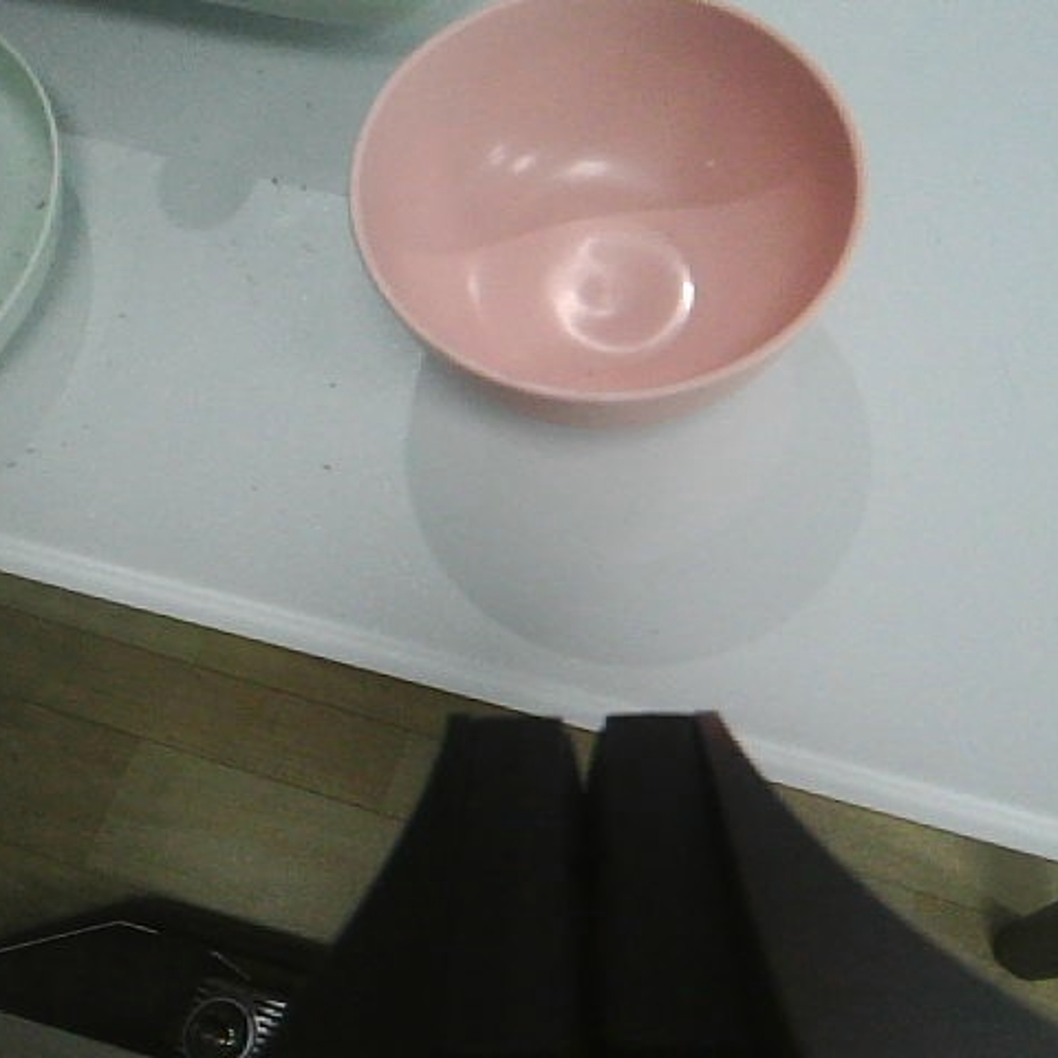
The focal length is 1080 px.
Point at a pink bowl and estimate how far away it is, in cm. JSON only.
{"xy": [607, 188], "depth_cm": 35.2}
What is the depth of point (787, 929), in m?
0.08
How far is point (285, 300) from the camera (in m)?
0.34
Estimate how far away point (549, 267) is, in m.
0.34
